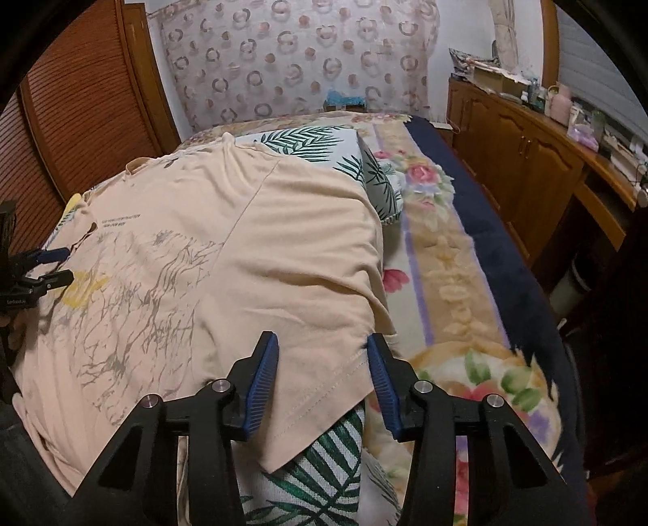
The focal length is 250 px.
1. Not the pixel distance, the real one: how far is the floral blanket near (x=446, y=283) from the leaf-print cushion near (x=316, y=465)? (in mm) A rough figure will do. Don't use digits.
Four hundred fifty-five millimetres
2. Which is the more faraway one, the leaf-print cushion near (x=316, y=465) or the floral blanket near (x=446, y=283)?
The floral blanket
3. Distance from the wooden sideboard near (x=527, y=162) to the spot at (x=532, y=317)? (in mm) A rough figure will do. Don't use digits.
Nine hundred six millimetres
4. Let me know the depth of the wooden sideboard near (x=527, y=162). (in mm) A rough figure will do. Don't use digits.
Eight hundred eleven millimetres
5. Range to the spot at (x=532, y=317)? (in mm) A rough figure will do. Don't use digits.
Three hundred ninety-two millimetres
